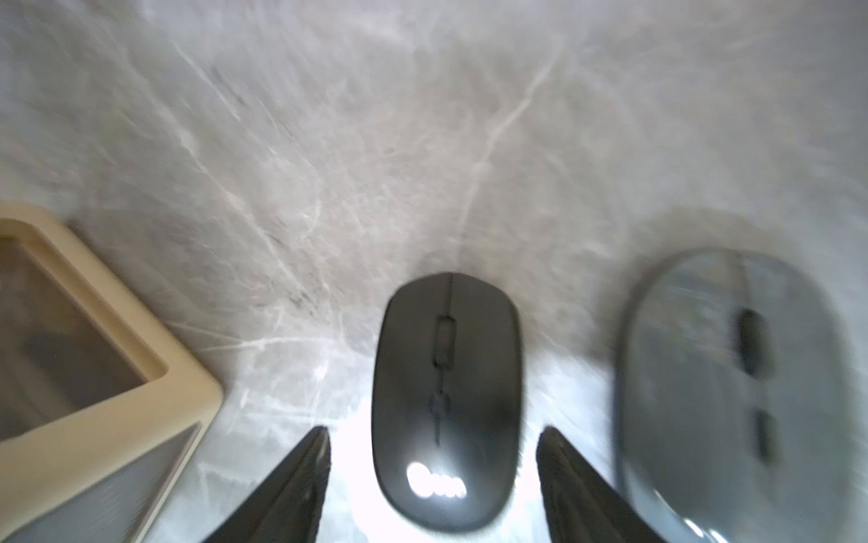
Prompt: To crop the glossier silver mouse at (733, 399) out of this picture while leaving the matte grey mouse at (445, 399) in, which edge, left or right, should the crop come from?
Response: right

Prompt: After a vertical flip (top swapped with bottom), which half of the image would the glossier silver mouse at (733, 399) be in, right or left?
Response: right

